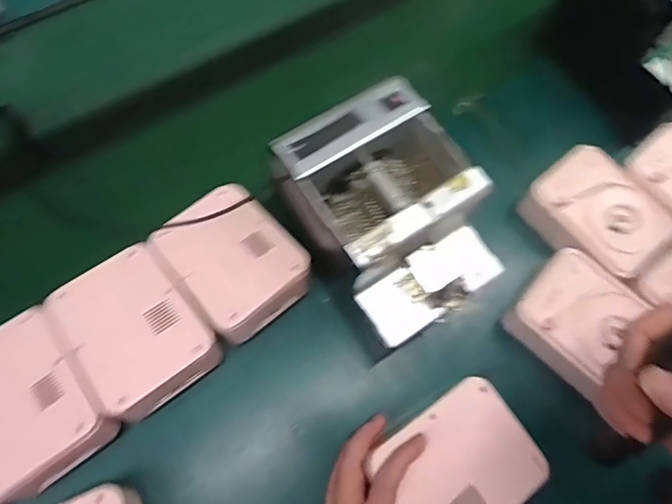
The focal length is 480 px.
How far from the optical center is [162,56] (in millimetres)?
804

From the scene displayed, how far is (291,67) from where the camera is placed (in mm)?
874

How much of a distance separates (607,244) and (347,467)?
1.071ft

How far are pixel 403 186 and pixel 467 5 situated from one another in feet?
1.512

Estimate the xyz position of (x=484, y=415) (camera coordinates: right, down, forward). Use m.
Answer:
(0.125, 0.137, 0.404)

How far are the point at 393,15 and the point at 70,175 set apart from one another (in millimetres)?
576

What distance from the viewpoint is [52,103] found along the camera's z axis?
71.2 cm

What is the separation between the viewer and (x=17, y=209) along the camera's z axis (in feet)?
2.121

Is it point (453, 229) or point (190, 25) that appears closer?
point (453, 229)

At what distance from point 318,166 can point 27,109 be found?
55.7cm

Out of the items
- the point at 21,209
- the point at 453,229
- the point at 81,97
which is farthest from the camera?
the point at 81,97

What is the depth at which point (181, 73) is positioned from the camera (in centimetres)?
82.8

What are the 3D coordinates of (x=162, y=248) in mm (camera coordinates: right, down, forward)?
(-158, -3, 436)

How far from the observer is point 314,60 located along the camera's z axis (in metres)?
0.870

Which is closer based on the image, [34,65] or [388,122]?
[388,122]

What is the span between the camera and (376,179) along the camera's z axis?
1.246 feet

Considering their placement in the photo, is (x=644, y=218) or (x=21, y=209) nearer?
(x=644, y=218)

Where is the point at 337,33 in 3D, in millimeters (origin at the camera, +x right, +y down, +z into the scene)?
(3, -385, 843)

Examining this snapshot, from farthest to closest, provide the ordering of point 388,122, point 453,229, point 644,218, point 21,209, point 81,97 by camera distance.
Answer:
1. point 81,97
2. point 21,209
3. point 644,218
4. point 453,229
5. point 388,122

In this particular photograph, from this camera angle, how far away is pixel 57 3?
0.694m

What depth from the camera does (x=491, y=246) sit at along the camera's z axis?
507mm

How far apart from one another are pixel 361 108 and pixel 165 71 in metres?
0.565

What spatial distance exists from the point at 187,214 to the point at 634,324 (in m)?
0.371
